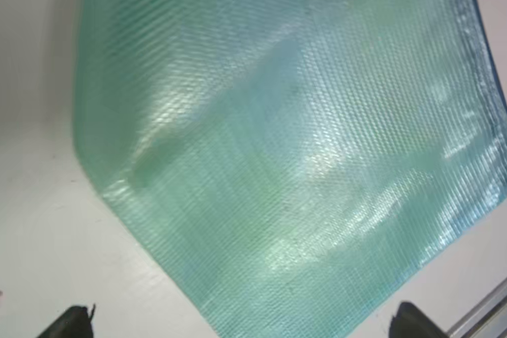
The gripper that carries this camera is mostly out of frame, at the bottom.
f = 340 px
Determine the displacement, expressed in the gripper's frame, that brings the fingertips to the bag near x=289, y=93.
1.0 in to the right, 0.8 in up, 4.4 in forward
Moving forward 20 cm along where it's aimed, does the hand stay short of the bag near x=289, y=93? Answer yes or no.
no
